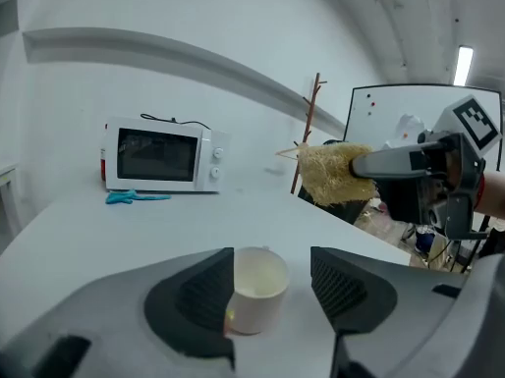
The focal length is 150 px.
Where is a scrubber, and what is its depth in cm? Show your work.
Pixel: (332, 175)
Edge pixels: (334, 143), (339, 203)
Size in pixels = sqrt((339 - 334)^2 + (203 - 143)^2) = 60 px
Real size: about 6.7 cm
Distance from the camera = focal length * real size / size in pixels = 150 * 6.7 / 60 = 16.8 cm
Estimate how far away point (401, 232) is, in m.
2.174
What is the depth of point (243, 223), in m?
0.416
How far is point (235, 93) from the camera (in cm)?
94.9
